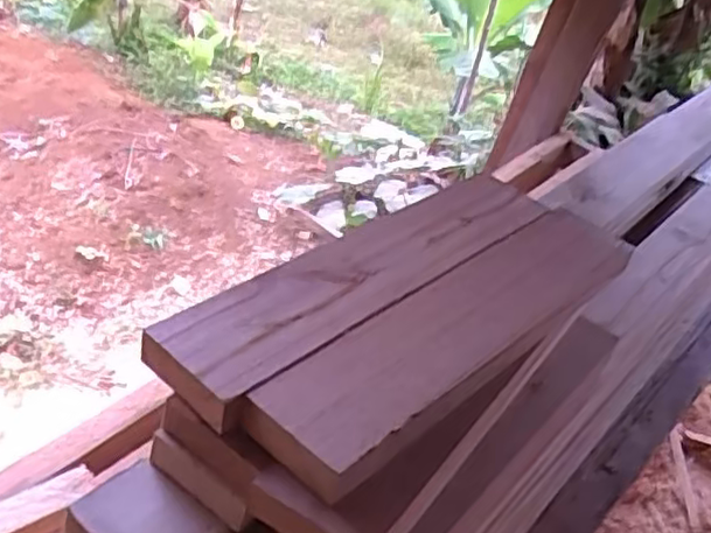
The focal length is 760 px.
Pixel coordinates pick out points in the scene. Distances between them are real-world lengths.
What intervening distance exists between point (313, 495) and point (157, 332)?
0.140 m

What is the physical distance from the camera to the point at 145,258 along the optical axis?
2.832 m

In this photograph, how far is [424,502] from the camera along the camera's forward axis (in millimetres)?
506

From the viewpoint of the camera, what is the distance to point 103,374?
2.480 meters

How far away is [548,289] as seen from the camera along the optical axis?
0.589 metres

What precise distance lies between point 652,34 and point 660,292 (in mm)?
1767

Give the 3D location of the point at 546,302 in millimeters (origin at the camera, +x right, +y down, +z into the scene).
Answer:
(144, 28, 578)

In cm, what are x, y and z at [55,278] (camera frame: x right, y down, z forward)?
(-103.3, 4.1, 258.8)

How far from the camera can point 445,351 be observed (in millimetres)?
511

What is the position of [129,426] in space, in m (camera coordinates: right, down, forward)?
(-0.249, 0.175, 0.821)

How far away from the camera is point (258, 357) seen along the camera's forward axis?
47.6 cm

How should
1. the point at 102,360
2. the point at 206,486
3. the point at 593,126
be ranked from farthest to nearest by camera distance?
1. the point at 102,360
2. the point at 593,126
3. the point at 206,486

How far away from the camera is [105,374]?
2.483m

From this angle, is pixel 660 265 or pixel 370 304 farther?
pixel 660 265

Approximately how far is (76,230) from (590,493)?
2.283 metres

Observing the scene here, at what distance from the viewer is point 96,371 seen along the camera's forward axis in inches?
97.79

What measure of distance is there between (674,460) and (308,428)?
1576 millimetres

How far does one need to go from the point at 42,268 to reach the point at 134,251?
13.97 inches

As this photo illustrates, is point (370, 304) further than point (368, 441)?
Yes

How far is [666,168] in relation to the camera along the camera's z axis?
1.070 meters

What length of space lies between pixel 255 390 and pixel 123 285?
240.6cm

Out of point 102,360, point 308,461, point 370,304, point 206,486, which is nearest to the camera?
point 308,461

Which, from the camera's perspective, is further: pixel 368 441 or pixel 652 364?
pixel 652 364
